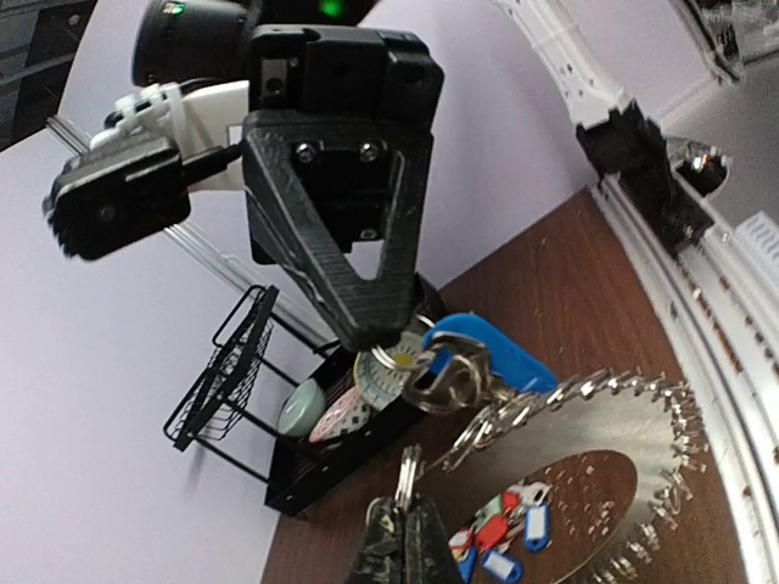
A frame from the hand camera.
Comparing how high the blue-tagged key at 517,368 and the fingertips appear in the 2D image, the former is higher.
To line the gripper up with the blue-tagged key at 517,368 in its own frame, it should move 1.3 inches to the right and 0.9 inches up.
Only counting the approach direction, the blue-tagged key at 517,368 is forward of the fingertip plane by 1.3 inches.
